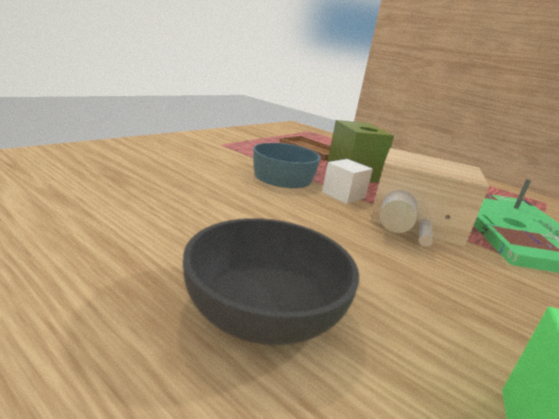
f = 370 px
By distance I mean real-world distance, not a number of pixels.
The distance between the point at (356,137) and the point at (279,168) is 11.2 cm.
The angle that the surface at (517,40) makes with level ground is 90 degrees.
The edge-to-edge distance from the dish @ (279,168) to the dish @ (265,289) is 15.0 cm.
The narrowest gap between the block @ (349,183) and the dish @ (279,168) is 1.5 cm.
